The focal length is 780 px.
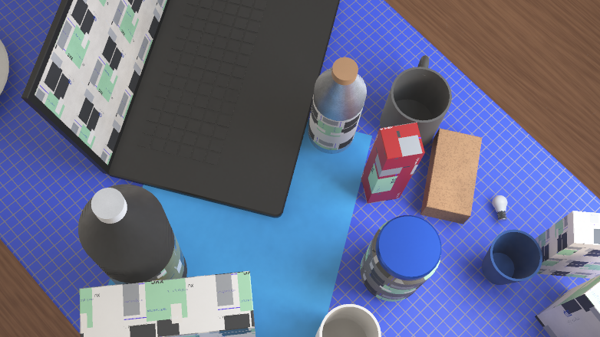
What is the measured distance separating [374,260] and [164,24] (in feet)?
1.547

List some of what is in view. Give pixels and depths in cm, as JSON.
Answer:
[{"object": "jar", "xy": [400, 258], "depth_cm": 88.2}, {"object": "box", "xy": [392, 162], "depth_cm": 89.6}, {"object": "bottle", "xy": [130, 236], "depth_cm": 74.8}, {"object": "bulb", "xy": [500, 207], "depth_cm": 104.0}]

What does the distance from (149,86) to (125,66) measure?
58 mm

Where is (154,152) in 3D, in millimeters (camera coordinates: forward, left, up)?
(1047, 196, 21)

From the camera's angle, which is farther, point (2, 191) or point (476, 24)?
point (476, 24)

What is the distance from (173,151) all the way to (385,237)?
1.075 feet

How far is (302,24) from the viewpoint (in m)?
1.122

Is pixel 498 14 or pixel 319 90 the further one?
pixel 498 14

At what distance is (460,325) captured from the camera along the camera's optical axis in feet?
3.288

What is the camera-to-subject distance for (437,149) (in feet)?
3.402

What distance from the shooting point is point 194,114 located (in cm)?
106.7

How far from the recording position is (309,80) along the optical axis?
43.05 inches

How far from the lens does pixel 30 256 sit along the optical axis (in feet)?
3.304

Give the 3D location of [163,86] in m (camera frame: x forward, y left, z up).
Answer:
(1.080, 0.190, 0.115)

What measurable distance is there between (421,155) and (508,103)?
4.017 feet

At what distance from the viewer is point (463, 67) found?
81.24 inches

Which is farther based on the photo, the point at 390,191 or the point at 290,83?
the point at 290,83

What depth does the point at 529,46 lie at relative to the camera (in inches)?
82.41
